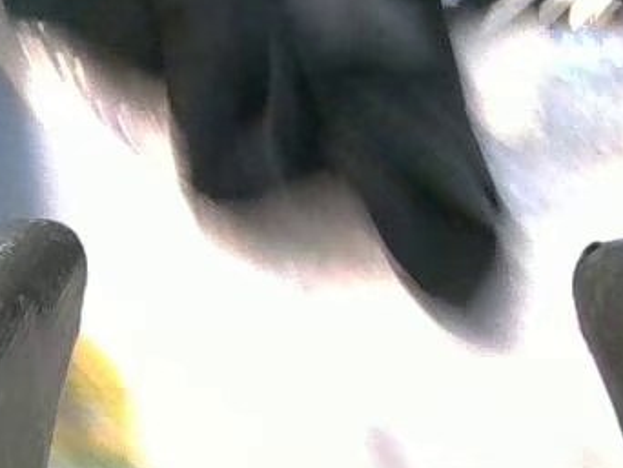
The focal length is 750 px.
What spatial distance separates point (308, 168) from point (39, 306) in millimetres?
237

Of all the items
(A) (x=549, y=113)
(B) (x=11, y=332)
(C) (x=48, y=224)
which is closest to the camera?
(B) (x=11, y=332)

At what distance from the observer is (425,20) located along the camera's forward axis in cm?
30.6

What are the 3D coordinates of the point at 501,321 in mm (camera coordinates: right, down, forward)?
(78, 36, 312)

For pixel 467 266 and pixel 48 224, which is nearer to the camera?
pixel 48 224

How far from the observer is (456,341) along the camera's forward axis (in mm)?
316

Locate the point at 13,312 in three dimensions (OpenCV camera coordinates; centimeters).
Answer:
(-3.0, 0.8, 7.3)

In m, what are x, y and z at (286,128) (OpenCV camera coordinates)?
(-0.011, -0.044, 0.310)

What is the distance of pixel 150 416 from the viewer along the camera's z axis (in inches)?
13.70

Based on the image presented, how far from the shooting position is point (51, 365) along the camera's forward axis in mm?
85

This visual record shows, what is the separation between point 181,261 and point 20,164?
0.083 m

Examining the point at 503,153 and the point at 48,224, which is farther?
the point at 503,153

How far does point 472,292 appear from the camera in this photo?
1.021 feet

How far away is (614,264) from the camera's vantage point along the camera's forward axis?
96 millimetres

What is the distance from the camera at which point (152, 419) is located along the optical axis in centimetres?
34.9

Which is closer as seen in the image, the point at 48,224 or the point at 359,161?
the point at 48,224

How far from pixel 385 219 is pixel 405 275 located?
0.025 metres

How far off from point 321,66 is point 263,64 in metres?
0.025

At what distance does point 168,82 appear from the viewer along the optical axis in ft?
1.033

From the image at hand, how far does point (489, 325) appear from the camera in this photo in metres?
0.313

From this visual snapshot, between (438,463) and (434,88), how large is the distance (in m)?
0.162

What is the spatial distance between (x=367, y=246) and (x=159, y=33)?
0.128 meters

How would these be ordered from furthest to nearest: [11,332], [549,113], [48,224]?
[549,113]
[48,224]
[11,332]
